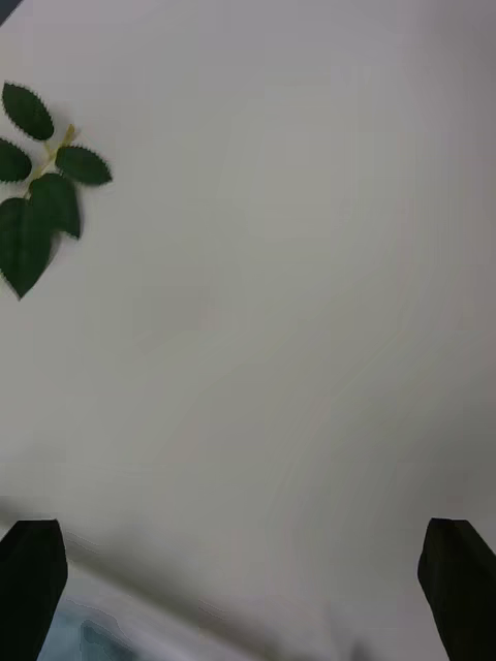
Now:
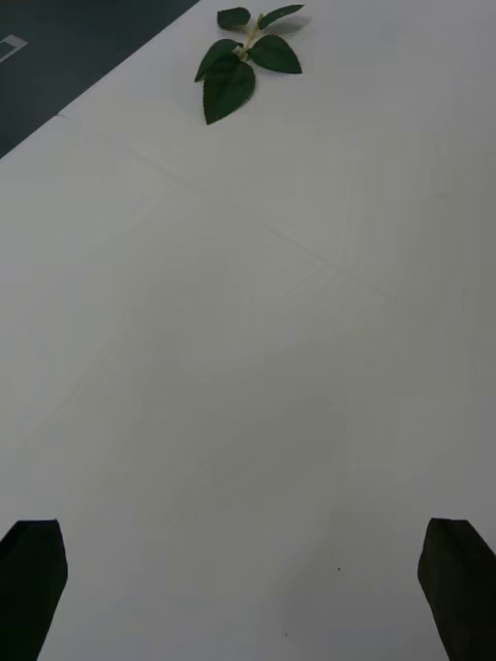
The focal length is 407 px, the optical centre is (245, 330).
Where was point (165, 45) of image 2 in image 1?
out of view
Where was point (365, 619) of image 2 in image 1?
[440, 297]
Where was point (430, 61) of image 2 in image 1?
out of view
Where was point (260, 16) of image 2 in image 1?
out of view
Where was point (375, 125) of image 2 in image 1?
out of view
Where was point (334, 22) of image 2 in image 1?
out of view
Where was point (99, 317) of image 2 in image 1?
[225, 108]
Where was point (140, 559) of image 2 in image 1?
[292, 275]
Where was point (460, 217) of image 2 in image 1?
out of view
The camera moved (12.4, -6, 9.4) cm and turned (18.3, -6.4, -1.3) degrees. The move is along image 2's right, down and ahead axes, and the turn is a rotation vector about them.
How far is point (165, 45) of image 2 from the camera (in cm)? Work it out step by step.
Same point in image 1: out of view, so can't triangulate
Depth ≈ 40.2 cm
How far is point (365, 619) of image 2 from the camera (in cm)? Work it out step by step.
Same point in image 1: (440, 297)
Lens distortion: small
Corrected for the turn = (440, 297) rotated by (-18.3, 6.4, 1.3) degrees = (506, 437)
Disparity in y = 437 - 619 = -182 px
Pixels from centre = 437 - 330 = 107 px
Depth = (focal length * move down - pixels from centre * move ahead) / disparity = (407 * (-6) - 107 * 9.4) / (-182) = (-2442 - 1005.8) / (-182) = -3447.8 / (-182) = 18.9 cm
